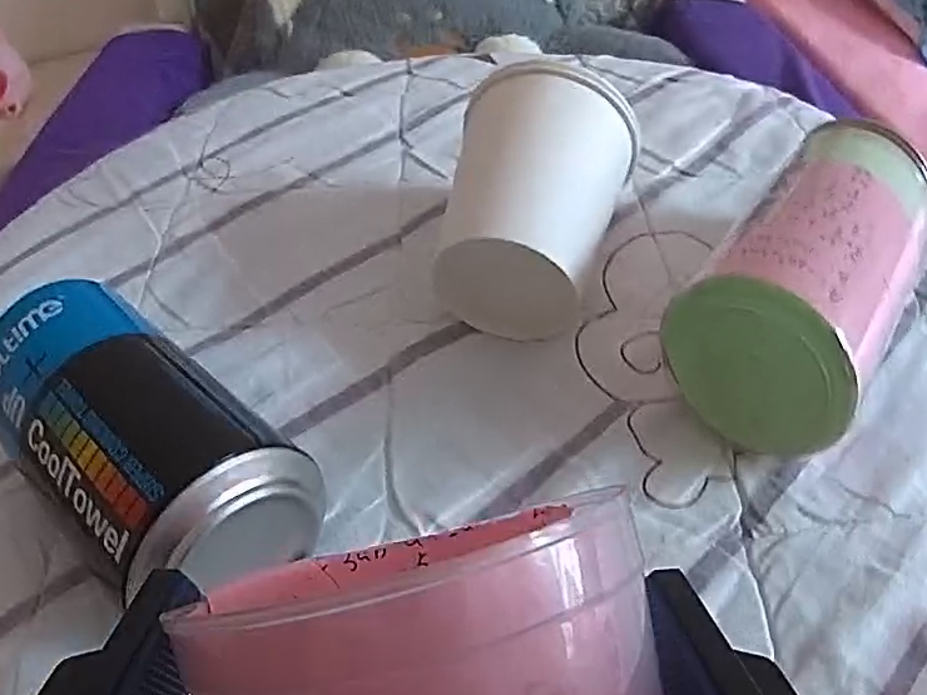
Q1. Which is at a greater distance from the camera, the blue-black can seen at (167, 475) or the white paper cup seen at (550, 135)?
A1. the white paper cup

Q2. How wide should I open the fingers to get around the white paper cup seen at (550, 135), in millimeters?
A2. 58 millimeters

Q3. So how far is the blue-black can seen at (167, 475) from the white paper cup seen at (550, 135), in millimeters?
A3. 183 millimeters

